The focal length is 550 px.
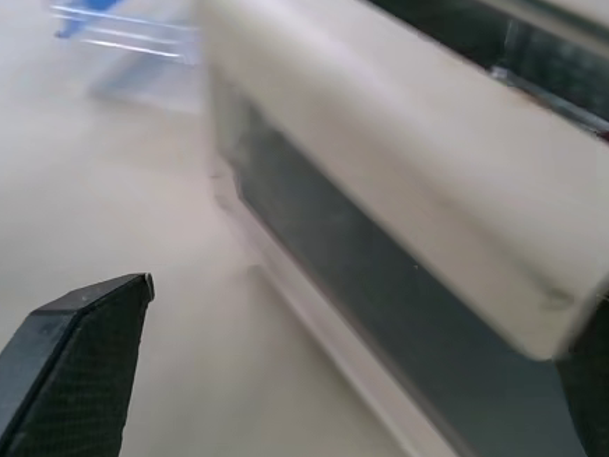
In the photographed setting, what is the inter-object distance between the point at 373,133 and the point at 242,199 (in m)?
0.160

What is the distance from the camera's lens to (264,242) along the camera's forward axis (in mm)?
241

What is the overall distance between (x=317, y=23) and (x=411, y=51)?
0.072ft

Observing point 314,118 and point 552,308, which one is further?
point 314,118

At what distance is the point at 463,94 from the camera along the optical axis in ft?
0.305

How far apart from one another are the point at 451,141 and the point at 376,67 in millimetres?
23

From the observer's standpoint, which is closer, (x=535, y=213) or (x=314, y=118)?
(x=535, y=213)

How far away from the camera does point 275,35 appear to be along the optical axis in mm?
117

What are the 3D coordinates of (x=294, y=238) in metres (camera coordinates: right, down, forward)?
(-0.004, 0.004, 0.224)

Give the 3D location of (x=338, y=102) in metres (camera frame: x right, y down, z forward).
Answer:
(0.006, -0.024, 0.104)

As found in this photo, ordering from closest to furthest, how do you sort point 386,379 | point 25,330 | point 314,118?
point 25,330, point 314,118, point 386,379

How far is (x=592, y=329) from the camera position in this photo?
0.079 metres

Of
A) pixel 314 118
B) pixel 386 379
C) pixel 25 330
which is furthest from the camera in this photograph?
pixel 386 379

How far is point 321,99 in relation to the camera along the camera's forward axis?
4.27 inches

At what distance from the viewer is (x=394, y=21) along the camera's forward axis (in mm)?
109

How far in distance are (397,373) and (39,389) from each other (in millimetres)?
135

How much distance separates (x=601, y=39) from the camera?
3.65 inches

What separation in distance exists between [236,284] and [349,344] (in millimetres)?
106

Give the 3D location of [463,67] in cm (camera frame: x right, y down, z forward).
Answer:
(2.8, -2.8, 9.7)

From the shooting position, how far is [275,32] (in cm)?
11.7

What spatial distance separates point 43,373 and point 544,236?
0.219 ft

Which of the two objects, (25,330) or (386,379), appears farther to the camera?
(386,379)

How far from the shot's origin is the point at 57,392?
6.6 cm
